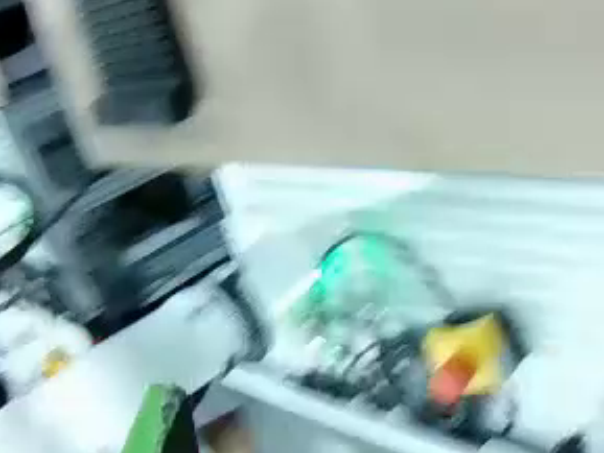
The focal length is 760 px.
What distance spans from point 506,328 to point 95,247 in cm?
160.0

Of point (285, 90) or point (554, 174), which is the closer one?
point (554, 174)

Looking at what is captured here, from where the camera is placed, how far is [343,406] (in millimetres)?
1075

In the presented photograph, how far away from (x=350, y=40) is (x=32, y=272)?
1632 mm

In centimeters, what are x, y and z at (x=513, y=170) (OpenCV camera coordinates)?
(15.0, -4.0, 52.1)

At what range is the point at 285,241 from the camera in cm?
99.6

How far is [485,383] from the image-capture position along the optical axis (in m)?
0.792

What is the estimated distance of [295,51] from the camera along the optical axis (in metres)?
0.628

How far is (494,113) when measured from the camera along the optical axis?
510 mm

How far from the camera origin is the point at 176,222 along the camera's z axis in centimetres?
228.0

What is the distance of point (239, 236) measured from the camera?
1114mm

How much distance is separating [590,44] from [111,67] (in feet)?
1.823

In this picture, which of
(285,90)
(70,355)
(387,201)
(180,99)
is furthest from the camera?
(70,355)

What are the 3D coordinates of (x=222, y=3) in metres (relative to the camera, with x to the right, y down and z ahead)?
(-0.075, -0.204, 0.669)

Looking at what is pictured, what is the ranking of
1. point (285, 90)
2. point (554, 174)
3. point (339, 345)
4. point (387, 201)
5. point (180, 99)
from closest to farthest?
point (554, 174) < point (285, 90) < point (180, 99) < point (387, 201) < point (339, 345)

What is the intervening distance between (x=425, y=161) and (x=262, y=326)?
1.405ft

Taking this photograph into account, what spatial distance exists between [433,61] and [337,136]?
0.136 metres

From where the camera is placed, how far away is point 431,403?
946mm

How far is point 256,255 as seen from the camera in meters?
0.990

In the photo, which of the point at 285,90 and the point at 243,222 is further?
the point at 243,222

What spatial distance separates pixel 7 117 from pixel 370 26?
1.428m

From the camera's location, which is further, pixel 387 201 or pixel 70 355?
pixel 70 355

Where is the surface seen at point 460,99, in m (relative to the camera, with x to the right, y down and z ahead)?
(0.113, -0.091, 0.527)
